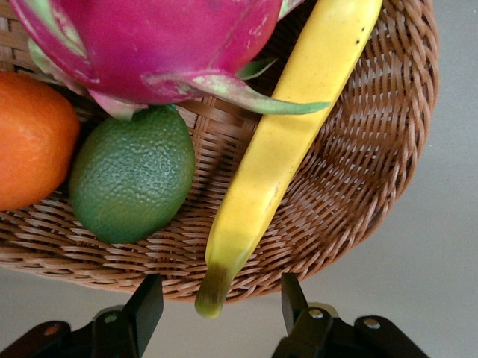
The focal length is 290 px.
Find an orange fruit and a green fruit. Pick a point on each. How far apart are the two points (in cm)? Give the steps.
Orange fruit: at (29, 142), depth ≈ 13.0 cm
Green fruit: at (131, 186), depth ≈ 14.8 cm
Gap across the image ≈ 4.6 cm
Depth gap = 14.8 - 13.0 = 1.8 cm
Total distance = sqrt(gap across the image^2 + depth gap^2) = sqrt(4.6^2 + 1.8^2) = 4.9 cm
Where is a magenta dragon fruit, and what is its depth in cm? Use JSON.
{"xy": [149, 45], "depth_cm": 9.4}
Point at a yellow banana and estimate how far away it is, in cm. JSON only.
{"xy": [291, 142], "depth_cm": 17.0}
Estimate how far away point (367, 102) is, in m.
0.187
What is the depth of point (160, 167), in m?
0.151
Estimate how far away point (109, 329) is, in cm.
10.4
